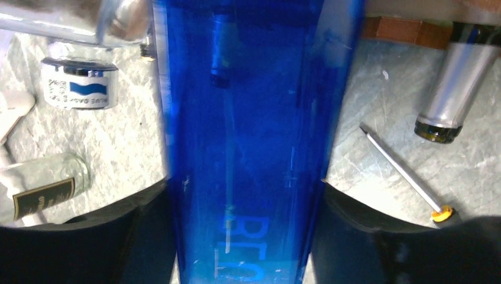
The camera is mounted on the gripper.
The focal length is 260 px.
Input: Swiping the screwdriver at <446, 215> away from the gripper: right or left, from the camera's view? Return JSON.
Output: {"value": "right"}
Input: From the camera's view, to catch the blue bottle at <262, 52> before it topples sideways into the screwdriver at <446, 215>, put the support on its left or right side? Return JSON.
Output: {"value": "right"}
